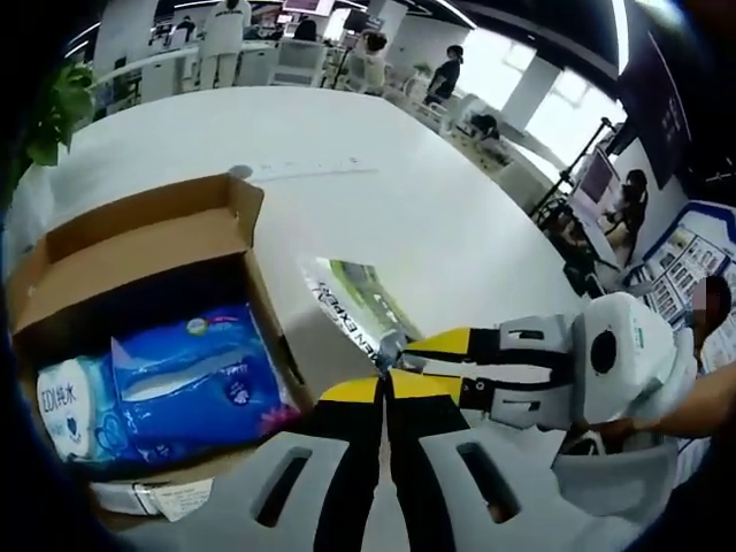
Straight-line distance, the surface at (x=369, y=86) to the surface at (x=199, y=390): 304cm.
Straight-line distance, the surface at (x=408, y=155) to the surface at (x=552, y=108): 479cm.
Straight-line distance, the surface at (x=428, y=328) to the surface at (x=539, y=147): 484cm.
The surface at (x=539, y=147) has a depth from the camera of 338cm.
The camera depth at the surface at (x=487, y=334) is 15cm.
Looking through the camera, the surface at (x=199, y=390) is about 10cm away.
Depth comparison of the surface at (x=428, y=328) and the surface at (x=552, y=108): the farther is the surface at (x=552, y=108).
Relative to the camera, the surface at (x=408, y=155) sits at a depth of 54cm.
